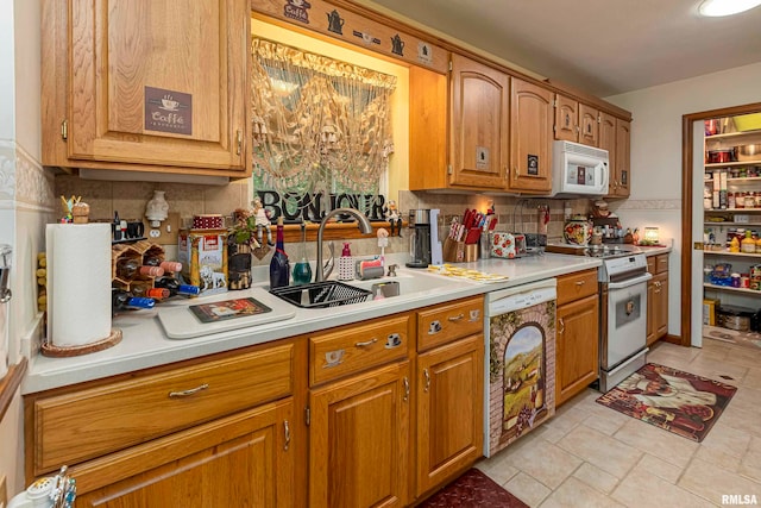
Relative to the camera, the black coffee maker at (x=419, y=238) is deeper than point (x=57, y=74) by 110 cm.
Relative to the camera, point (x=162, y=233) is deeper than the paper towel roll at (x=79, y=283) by 54 cm.
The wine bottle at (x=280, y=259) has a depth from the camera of 176 cm.
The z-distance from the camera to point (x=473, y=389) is 180 cm.
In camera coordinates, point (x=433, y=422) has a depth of 166 cm.
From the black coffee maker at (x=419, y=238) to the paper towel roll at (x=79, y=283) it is 152 cm.
